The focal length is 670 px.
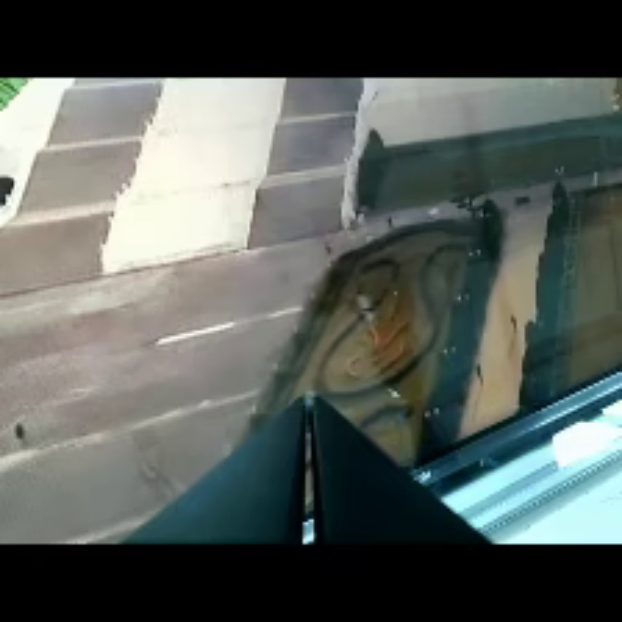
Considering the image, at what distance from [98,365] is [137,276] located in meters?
0.046

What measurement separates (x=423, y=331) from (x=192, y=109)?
0.186 meters

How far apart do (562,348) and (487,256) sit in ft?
0.305

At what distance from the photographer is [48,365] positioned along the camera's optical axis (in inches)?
12.05

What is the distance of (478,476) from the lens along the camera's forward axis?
1.415 ft

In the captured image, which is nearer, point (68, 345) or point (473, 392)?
point (68, 345)

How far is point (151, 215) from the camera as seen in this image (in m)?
0.325

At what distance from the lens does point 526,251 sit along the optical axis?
0.441 meters

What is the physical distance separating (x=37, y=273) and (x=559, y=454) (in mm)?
361

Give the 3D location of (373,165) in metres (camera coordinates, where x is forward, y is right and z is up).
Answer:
(0.383, 0.048, 0.090)

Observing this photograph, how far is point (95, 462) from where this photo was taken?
318 millimetres

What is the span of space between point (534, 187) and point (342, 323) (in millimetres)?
172

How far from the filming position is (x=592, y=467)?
0.478 meters

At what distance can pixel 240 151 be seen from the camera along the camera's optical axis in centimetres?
34.5

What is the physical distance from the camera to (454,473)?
421mm

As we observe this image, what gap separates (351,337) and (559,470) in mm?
198

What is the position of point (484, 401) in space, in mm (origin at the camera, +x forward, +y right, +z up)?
(430, 125, -51)

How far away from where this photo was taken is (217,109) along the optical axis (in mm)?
338

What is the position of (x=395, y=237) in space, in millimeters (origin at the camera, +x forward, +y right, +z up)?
(393, 62, 50)
